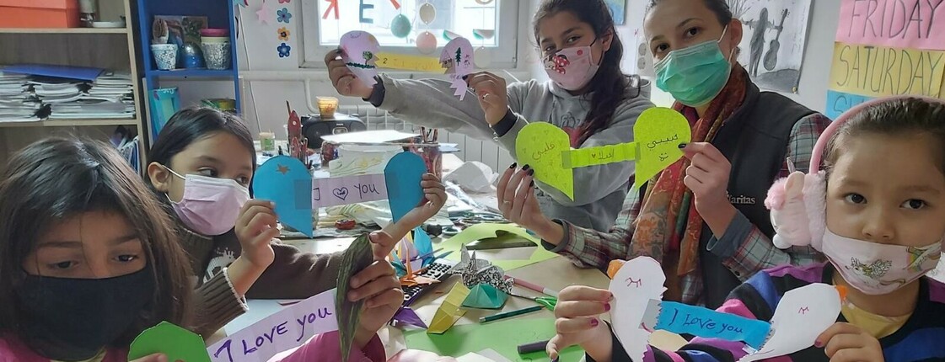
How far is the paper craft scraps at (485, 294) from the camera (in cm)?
127.8
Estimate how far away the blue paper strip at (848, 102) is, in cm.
155.4
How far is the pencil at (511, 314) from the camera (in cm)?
123.7
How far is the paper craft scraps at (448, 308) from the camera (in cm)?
118.9
